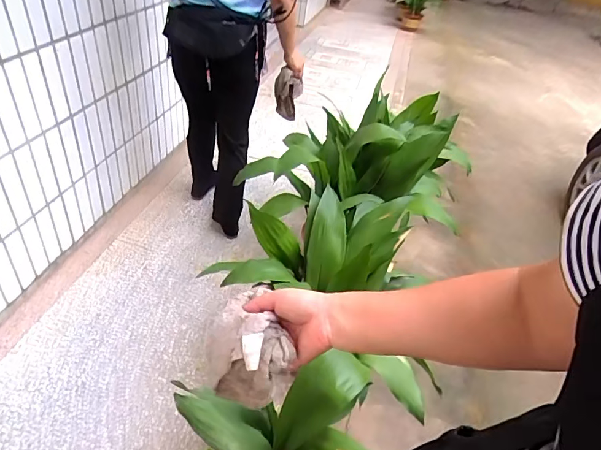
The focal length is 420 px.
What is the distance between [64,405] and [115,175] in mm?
1035

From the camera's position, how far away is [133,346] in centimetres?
139.3

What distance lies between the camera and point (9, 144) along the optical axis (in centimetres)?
125.0

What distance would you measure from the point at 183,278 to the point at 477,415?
3.684ft

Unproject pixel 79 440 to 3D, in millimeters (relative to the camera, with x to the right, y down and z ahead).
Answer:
(-626, 611, 1142)

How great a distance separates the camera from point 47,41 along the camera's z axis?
1298mm

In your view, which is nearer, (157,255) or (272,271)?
(272,271)

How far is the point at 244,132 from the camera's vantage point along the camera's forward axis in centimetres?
172.7

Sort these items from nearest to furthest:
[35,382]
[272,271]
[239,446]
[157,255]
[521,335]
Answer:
[521,335], [239,446], [272,271], [35,382], [157,255]

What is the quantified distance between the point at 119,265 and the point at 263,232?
89.9 centimetres

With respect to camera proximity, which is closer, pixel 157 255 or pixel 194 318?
pixel 194 318

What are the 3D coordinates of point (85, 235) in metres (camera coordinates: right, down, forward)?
(-0.940, 0.047, 1.765)

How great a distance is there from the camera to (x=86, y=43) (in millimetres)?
1481

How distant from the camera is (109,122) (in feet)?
5.669

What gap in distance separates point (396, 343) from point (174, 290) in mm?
1331

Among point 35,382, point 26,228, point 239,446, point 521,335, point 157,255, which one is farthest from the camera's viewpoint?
point 157,255

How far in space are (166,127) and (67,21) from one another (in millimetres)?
921

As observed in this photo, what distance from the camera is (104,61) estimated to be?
1.603 metres

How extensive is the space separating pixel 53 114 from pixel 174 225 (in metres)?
0.704

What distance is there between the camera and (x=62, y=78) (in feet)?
4.617

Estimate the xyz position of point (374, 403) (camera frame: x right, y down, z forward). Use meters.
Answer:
(0.242, 0.586, 1.383)

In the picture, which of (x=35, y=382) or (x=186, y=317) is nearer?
(x=35, y=382)

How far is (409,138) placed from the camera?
1.458 meters
